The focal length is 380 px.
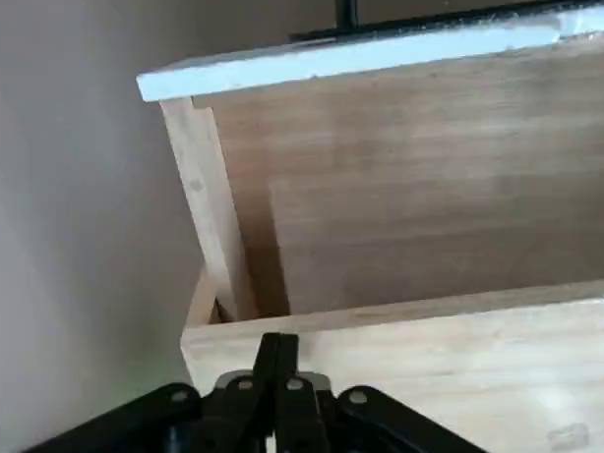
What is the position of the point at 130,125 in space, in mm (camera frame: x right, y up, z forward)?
(-143, 85, 318)

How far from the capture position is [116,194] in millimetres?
345

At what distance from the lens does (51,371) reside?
0.444 m

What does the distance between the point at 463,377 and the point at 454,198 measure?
0.303 ft

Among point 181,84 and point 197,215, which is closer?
point 181,84

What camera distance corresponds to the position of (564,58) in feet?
0.587

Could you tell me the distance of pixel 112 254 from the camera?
14.72 inches

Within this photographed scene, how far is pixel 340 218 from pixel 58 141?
0.262 meters

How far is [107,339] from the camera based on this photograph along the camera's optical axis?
425 mm

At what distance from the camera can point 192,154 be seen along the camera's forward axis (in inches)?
5.99

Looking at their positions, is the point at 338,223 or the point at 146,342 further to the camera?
the point at 146,342

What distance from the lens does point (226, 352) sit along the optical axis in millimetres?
162

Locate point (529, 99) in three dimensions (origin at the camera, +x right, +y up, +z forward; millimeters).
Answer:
(112, 62, 186)

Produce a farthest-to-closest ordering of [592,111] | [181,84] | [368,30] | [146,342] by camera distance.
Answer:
[146,342] → [592,111] → [368,30] → [181,84]

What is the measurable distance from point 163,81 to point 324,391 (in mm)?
108

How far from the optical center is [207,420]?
0.086 meters

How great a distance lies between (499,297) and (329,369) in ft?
0.263

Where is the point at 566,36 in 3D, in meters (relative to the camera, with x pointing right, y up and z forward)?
(0.074, 0.053, 0.107)

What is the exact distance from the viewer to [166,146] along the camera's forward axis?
1.077 feet

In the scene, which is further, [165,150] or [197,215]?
[165,150]

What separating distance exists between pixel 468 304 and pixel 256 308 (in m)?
0.119

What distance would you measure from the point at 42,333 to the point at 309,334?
1.293 feet

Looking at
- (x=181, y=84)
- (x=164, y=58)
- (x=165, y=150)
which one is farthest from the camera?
(x=165, y=150)
